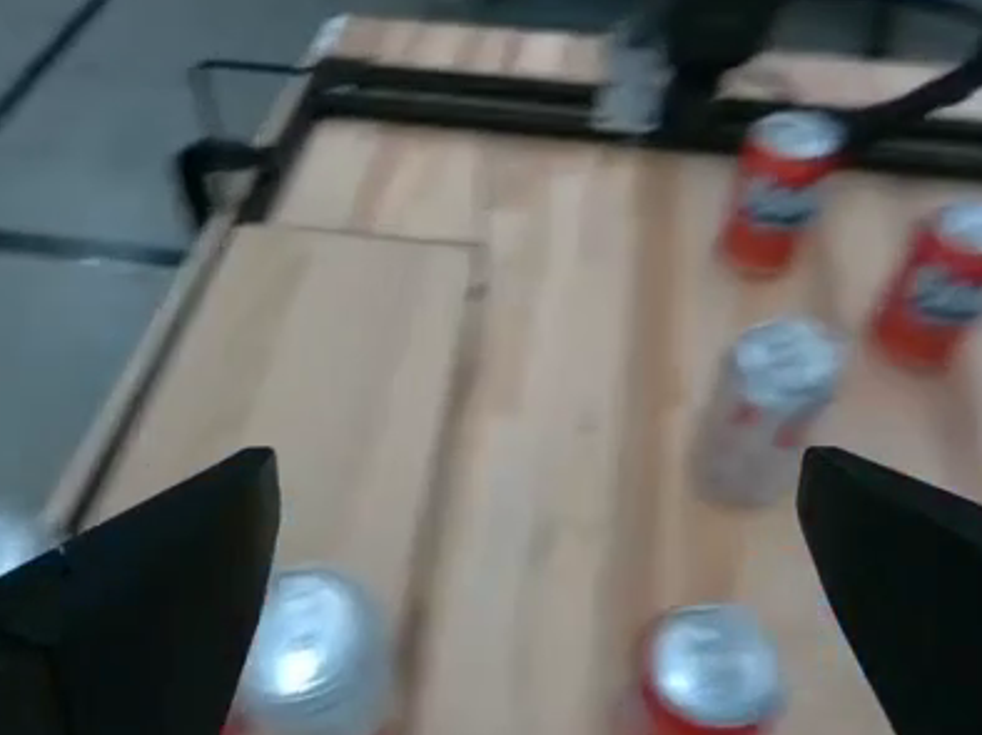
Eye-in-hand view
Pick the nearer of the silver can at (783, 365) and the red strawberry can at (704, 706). The red strawberry can is nearer the lens.
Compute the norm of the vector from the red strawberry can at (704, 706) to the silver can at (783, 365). Looks like 7.7 inches.
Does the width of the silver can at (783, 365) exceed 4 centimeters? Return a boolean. true
